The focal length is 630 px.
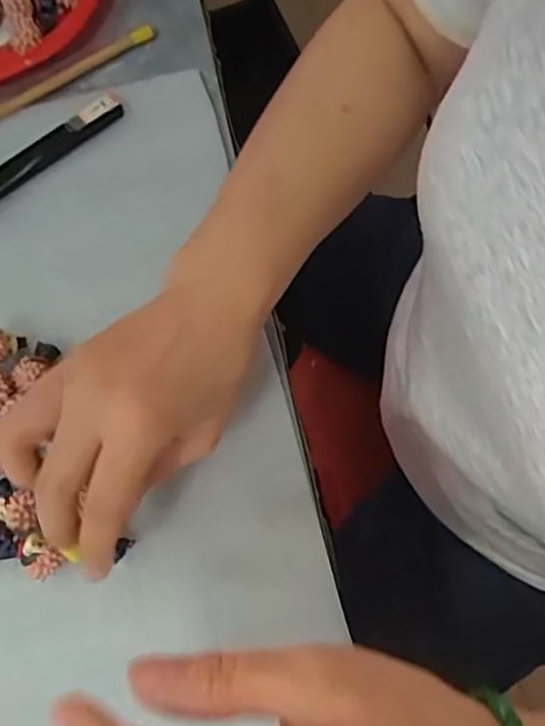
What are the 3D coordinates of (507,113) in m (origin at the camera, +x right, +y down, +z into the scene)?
(0.084, -0.089, 0.232)

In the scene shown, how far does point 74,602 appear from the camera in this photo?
0.30m

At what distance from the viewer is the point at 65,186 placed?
0.37m

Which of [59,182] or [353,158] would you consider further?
[59,182]

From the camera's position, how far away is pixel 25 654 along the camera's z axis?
296mm

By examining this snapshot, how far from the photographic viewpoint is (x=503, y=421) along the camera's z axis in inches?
10.50

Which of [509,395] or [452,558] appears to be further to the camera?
[452,558]

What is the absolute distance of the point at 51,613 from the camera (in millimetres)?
301

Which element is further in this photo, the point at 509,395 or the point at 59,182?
the point at 59,182

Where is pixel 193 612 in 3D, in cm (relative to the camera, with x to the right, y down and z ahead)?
(-3.8, 12.1, 29.9)

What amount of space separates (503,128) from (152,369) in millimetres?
159

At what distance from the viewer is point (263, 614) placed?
11.61 inches

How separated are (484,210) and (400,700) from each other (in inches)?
7.01

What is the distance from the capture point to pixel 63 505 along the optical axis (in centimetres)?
25.3

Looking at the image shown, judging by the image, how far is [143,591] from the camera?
30.2 centimetres

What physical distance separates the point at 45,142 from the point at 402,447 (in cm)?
30.8

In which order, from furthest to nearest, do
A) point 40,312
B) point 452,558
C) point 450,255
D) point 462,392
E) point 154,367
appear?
1. point 452,558
2. point 40,312
3. point 462,392
4. point 450,255
5. point 154,367

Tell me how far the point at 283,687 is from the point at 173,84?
0.35 metres

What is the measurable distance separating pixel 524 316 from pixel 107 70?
30.2 cm

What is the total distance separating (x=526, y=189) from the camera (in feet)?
0.76

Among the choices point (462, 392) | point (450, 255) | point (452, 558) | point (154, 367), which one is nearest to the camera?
point (154, 367)

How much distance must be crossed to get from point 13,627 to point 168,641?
0.250ft

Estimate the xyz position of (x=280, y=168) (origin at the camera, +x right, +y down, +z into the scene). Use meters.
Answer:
(0.004, -0.089, 0.296)
